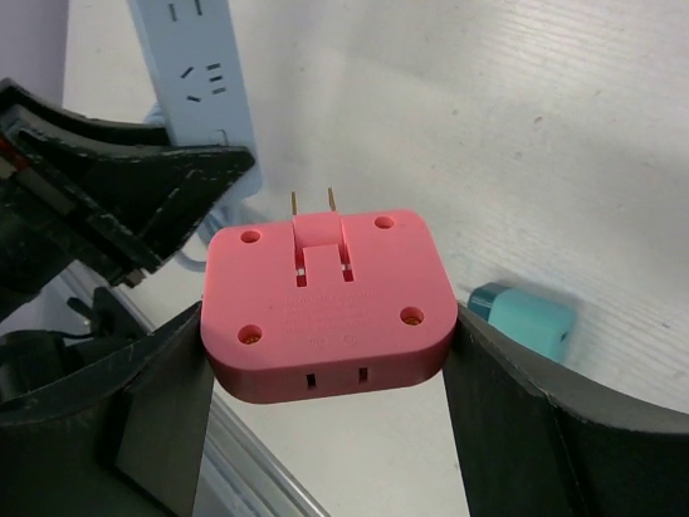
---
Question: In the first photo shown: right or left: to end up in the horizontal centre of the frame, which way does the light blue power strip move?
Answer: right

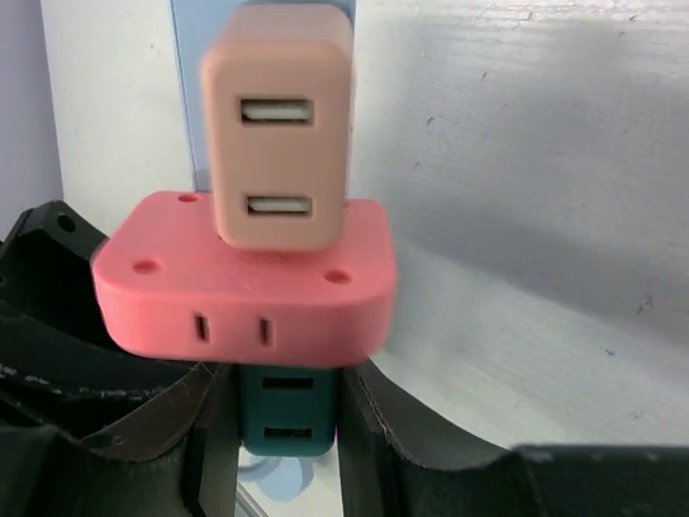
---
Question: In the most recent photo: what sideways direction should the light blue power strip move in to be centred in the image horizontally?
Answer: right

